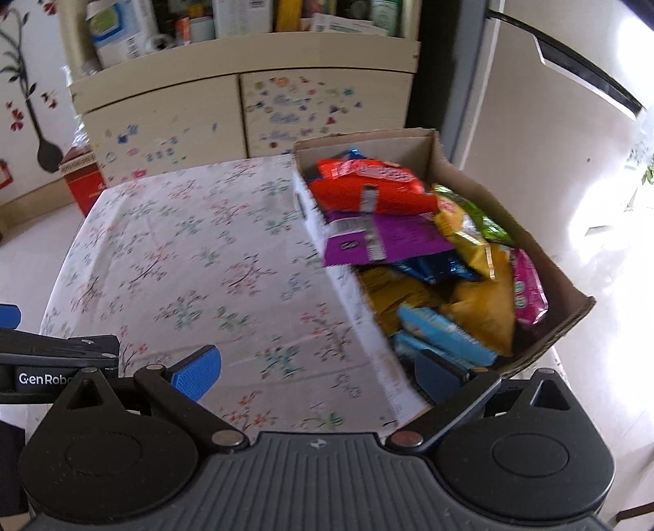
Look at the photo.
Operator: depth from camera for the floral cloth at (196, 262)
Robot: Roughly 31.0 cm.
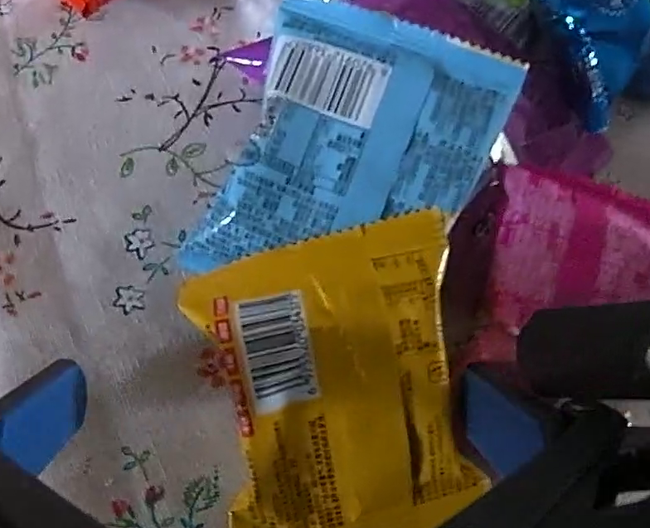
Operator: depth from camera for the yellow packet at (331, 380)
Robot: Roughly 13.8 cm.
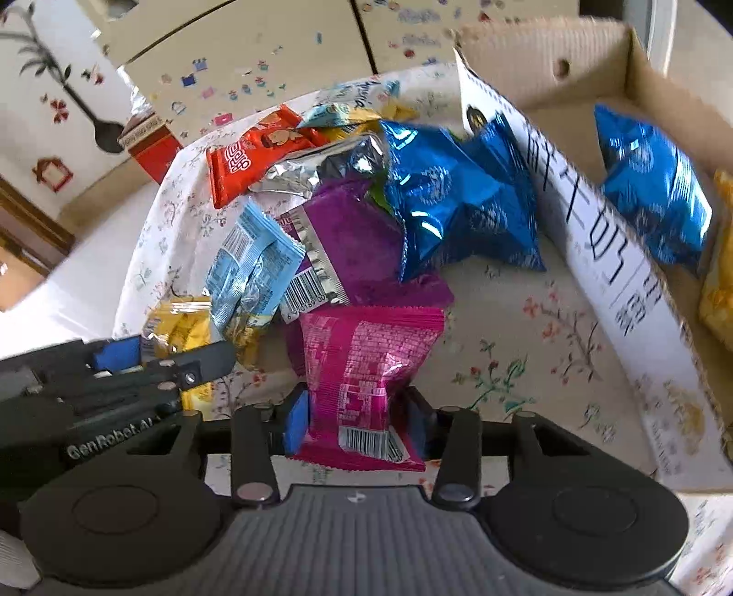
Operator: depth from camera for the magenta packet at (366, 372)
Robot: Roughly 12.6 cm.
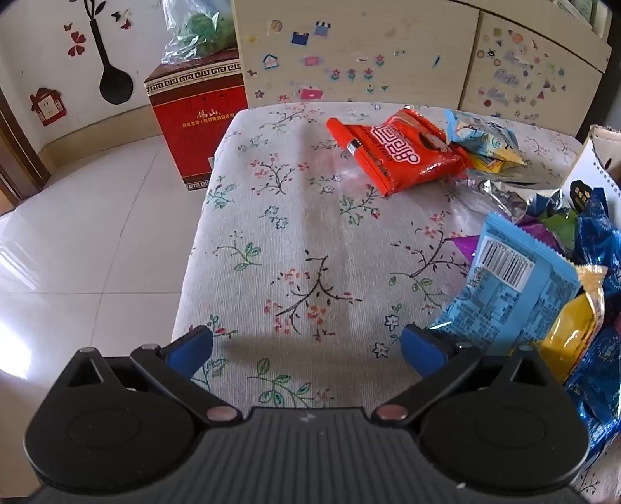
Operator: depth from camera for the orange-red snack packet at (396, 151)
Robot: Roughly 19.6 cm.
